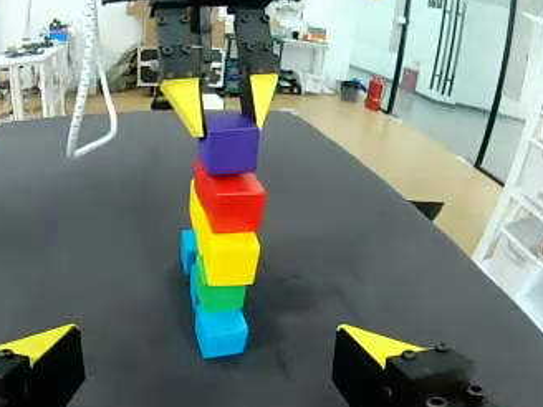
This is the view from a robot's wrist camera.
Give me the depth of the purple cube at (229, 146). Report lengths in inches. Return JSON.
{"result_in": 7.9}
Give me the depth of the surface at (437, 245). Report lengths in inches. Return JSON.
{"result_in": 16.2}
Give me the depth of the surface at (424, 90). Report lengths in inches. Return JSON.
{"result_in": 153.9}
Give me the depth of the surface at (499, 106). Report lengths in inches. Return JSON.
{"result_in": 115.2}
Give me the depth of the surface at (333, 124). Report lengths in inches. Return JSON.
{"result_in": 141.8}
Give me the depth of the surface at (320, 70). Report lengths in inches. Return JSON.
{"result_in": 190.2}
